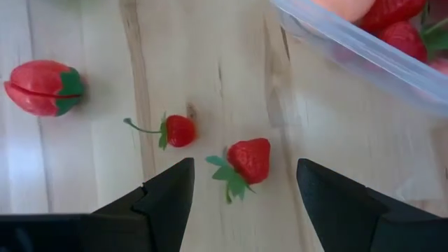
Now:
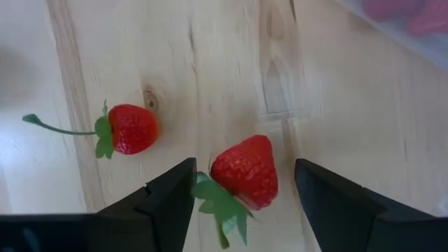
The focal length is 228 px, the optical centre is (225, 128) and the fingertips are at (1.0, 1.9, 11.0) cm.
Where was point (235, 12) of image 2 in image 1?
[249, 57]
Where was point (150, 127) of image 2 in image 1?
[191, 130]
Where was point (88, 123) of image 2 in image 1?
[149, 125]
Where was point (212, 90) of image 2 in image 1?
[233, 108]
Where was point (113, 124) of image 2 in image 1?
[168, 127]
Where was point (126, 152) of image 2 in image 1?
[175, 146]
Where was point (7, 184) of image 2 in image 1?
[95, 164]
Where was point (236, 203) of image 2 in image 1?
[239, 178]
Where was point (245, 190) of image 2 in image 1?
[245, 172]
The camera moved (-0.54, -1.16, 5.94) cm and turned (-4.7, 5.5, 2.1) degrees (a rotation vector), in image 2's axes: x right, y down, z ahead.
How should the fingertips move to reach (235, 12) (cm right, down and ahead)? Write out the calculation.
Same point in image 1: (249, 57)
Lens distortion: small
With the camera's turn undone = (249, 57) rotated by (4.7, -5.5, -2.1) degrees = (224, 36)
Parallax in y = 36 − 12 = 24 px
Pixels from centre = 36 − 128 = -92 px
Depth = (focal length × move down − pixels from centre × move ahead) / parallax = (228 × (-1.16) − (-92) × 5.94) / 24 = (-264.48 − (-546.48)) / 24 = 282 / 24 = 11.8 cm
Right of the camera = (x − centre x) × depth / focal length = (235 − 225) × 11.8 / 228 = 0.5 cm
Down from the camera = (y − centre y) × depth / focal length = (12 − 128) × 11.8 / 228 = -6.0 cm
From the fingertips = (right, down, depth) − fingertips = (0.5, -6.0, 11.8) − (1.0, 1.9, 11.0) = (-0.5, -7.9, 0.8) cm
Is that point where the fingertips would close? no
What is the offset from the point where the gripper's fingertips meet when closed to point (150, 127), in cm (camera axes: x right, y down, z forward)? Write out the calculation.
Same point in image 1: (191, 130)
Lens distortion: small
With the camera's turn undone = (191, 130) rotated by (4.7, -5.5, -2.1) degrees = (168, 113)
Parallax in x = 168 − 150 = 18 px
Pixels from centre = 168 − 225 = -57 px
Depth = (focal length × move right − pixels from centre × move ahead) / parallax = (228 × (-0.54) − (-57) × 5.94) / 18 = (-123.12 − (-338.58)) / 18 = 215.46 / 18 = 12.0 cm
Right of the camera = (x − centre x) × depth / focal length = (150 − 225) × 12.0 / 228 = -3.9 cm
Down from the camera = (y − centre y) × depth / focal length = (127 − 128) × 12.0 / 228 = -0.1 cm
From the fingertips = (right, down, depth) − fingertips = (-3.9, -0.1, 12.0) − (1.0, 1.9, 11.0) = (-4.9, -2.0, 1.0) cm
Is that point where the fingertips would close? no
